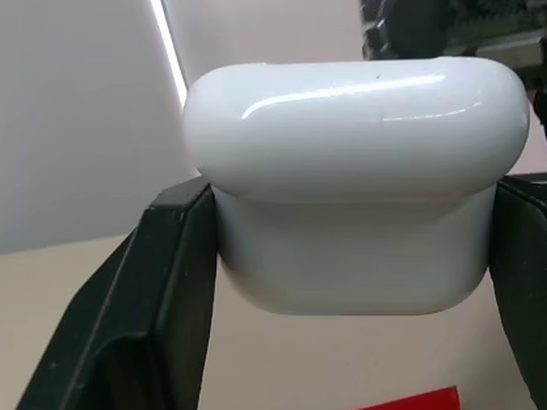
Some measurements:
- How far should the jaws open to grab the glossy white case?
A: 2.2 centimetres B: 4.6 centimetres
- B
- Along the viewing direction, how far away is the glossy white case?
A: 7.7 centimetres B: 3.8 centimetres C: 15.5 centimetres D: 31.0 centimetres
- A
